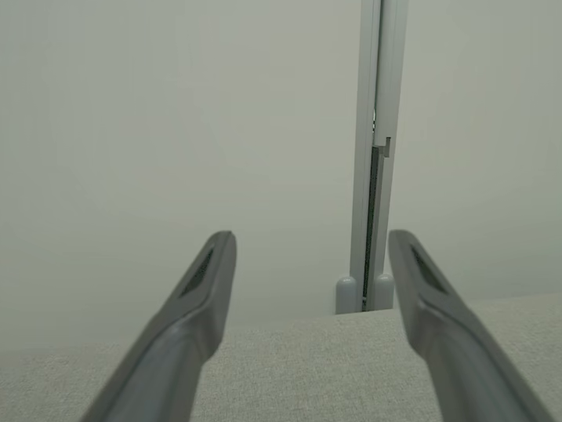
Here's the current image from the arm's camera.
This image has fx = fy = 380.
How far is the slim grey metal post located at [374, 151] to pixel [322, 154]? about 98 millimeters
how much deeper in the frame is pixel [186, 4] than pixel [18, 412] about 263 millimeters
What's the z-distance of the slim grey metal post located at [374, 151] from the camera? about 668 millimeters
